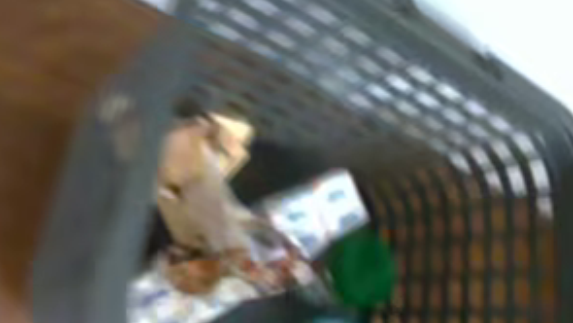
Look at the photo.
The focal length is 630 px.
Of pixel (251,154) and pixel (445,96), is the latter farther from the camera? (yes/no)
no
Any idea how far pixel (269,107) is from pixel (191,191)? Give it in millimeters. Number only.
106
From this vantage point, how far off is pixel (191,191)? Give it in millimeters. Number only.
585
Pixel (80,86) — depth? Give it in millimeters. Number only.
574
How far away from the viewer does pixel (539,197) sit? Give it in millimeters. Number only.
586
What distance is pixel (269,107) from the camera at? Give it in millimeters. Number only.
595
